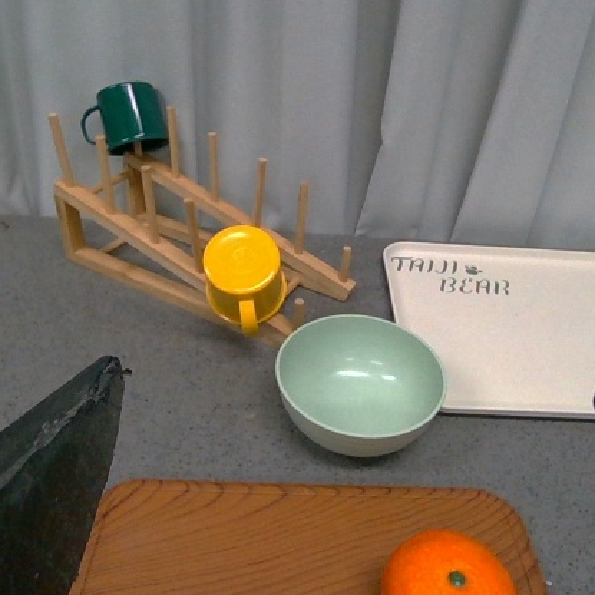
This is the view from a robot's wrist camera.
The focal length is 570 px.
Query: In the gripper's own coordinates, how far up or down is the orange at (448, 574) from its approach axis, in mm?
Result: down by 222 millimetres
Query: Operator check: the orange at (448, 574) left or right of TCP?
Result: right
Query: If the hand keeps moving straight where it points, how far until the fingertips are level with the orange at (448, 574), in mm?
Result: 103 millimetres
